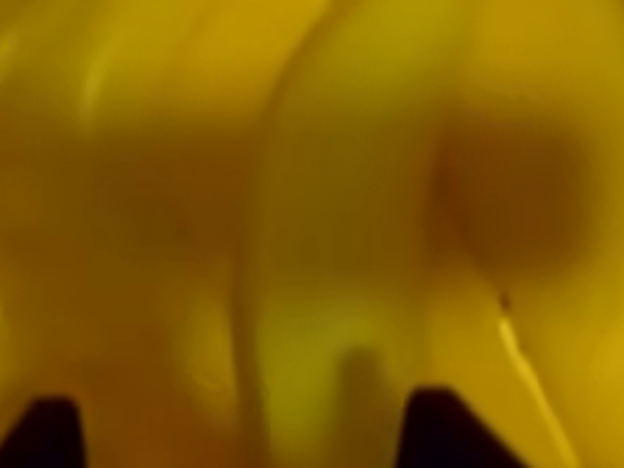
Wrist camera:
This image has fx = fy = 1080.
sensor-to-banana at column 349, row 335 distance - 8.0 in
lens-to-pixel column 617, row 422 distance - 7.9 in
range to pixel column 104, row 213 - 8.1 in
pixel column 48, row 321 distance from lens - 7.8 in
